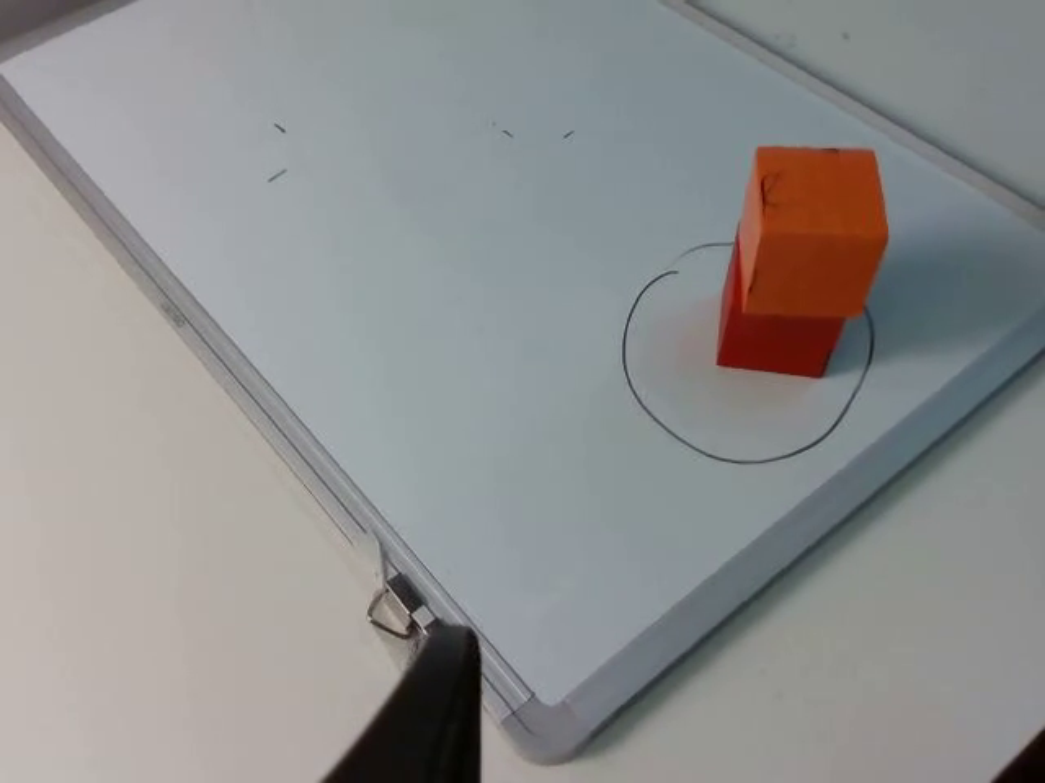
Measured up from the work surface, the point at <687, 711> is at 0 millimetres.
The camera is 384 millimetres above the work surface.
